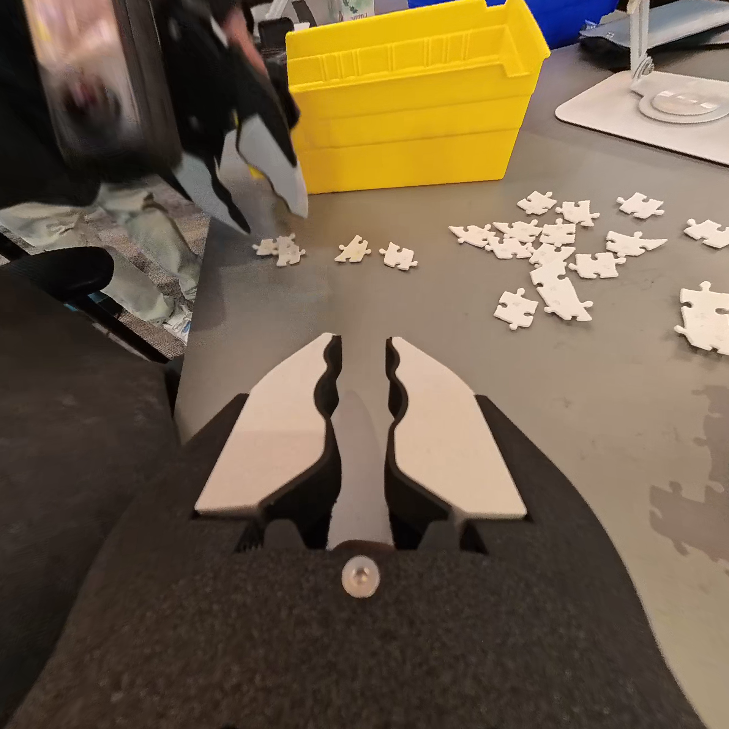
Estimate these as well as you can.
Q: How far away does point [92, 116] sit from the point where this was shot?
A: 12.0 centimetres
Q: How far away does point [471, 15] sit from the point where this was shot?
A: 36.2 centimetres
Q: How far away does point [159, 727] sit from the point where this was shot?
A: 3.6 centimetres
